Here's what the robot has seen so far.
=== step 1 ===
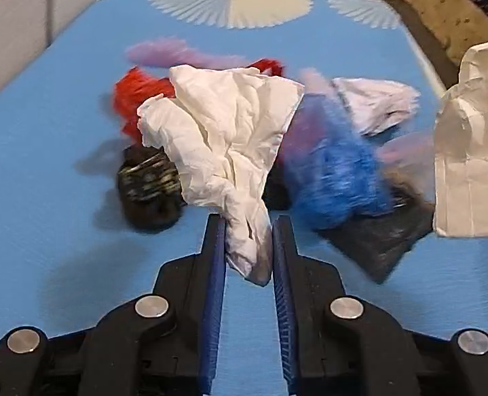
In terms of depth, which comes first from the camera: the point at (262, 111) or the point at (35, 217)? point at (262, 111)
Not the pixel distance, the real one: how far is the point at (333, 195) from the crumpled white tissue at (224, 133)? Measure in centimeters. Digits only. 13.2
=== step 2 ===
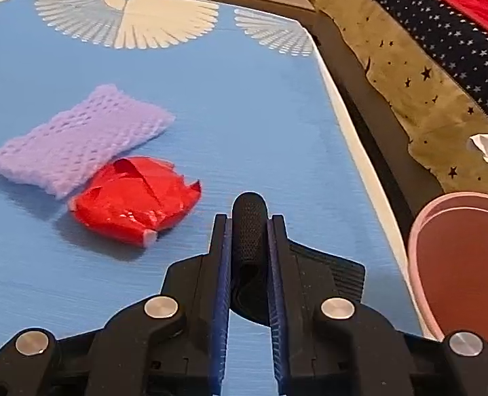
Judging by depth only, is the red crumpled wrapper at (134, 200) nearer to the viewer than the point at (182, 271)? no
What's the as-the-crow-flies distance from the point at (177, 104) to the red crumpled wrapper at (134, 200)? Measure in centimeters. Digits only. 16.1
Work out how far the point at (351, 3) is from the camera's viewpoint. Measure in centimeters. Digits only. 97.0
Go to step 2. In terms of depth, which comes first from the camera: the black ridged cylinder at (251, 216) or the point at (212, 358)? point at (212, 358)
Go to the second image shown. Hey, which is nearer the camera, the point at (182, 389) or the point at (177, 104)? point at (182, 389)
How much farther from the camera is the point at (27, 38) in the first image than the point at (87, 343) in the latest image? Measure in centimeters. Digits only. 32.1
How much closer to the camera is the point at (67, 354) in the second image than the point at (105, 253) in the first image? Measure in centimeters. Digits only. 17.6
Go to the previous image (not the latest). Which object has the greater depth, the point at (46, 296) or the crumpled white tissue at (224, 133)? point at (46, 296)
